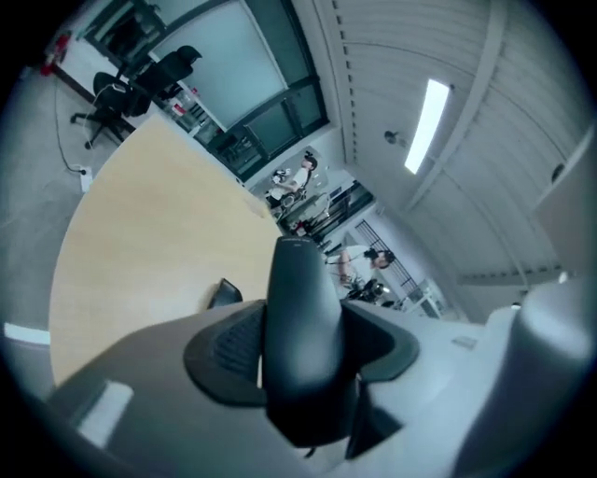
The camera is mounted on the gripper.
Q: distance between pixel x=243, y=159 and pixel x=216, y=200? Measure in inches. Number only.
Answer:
89.4
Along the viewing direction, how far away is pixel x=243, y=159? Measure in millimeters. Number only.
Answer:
2248
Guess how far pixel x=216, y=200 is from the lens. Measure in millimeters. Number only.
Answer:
467
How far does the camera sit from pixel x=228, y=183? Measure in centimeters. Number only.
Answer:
70.9
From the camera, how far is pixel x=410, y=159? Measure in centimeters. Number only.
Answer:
129.0
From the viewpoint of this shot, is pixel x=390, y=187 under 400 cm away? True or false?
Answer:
True.
